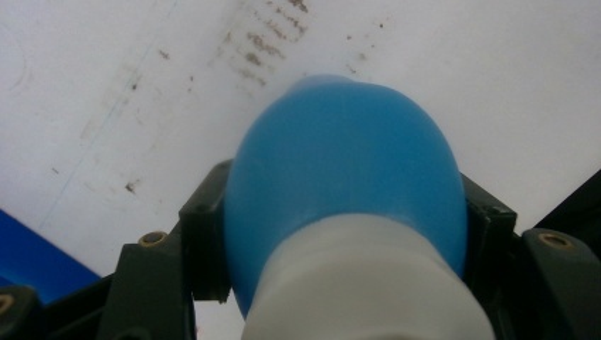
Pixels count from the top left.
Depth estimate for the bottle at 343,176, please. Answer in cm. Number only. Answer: 6.9
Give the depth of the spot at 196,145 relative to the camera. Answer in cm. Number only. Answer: 22.1
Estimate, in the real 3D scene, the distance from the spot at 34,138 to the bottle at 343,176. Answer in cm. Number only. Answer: 25.7
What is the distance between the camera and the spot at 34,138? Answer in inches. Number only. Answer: 8.8
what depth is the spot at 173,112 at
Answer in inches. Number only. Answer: 8.5
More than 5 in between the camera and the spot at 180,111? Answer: yes
